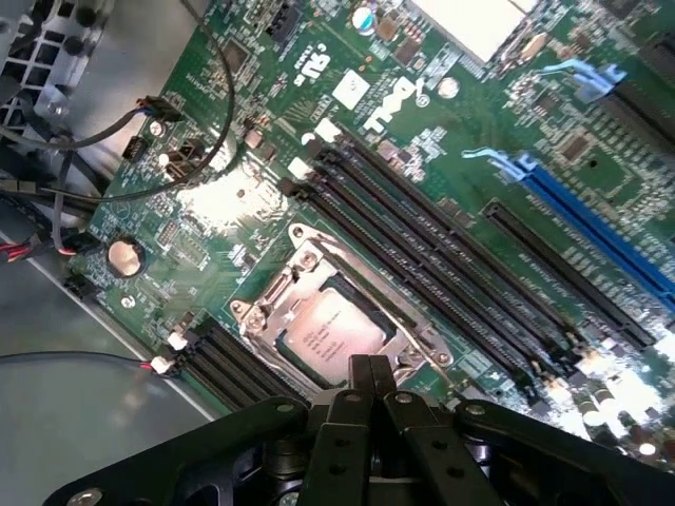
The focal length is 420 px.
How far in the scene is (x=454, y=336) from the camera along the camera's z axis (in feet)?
0.668

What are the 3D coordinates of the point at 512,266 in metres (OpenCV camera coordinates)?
(0.080, 0.004, 0.188)

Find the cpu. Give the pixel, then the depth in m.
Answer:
(332,332), 0.210 m

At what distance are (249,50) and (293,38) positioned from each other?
0.022m

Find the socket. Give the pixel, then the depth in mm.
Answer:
[276, 283], 213 mm

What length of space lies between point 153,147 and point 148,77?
40 mm

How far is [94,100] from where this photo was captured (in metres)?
0.232

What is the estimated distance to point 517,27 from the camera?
162mm

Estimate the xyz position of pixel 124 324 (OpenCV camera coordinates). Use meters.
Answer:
(-0.129, 0.040, 0.250)

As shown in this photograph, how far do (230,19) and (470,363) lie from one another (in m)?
0.199

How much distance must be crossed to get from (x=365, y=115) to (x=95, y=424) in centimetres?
19.5

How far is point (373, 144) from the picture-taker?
0.189 m

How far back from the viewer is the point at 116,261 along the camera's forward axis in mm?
233

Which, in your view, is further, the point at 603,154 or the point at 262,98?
the point at 262,98

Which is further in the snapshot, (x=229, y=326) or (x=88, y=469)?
(x=229, y=326)

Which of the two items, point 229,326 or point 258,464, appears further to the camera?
point 229,326

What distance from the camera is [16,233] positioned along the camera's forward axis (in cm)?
24.9

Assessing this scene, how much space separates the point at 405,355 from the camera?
0.678ft

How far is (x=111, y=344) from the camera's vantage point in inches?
9.39
